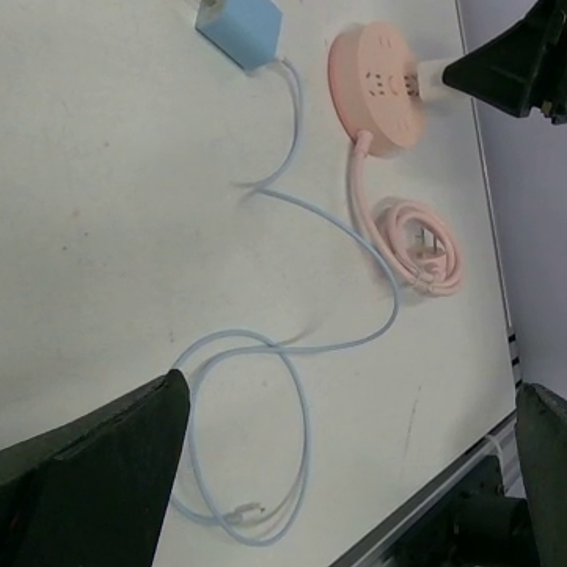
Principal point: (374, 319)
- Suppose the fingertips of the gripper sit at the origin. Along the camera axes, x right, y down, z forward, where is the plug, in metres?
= (-0.073, -0.195, 0.209)
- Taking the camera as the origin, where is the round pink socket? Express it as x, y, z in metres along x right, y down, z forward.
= (0.004, -0.184, 0.478)
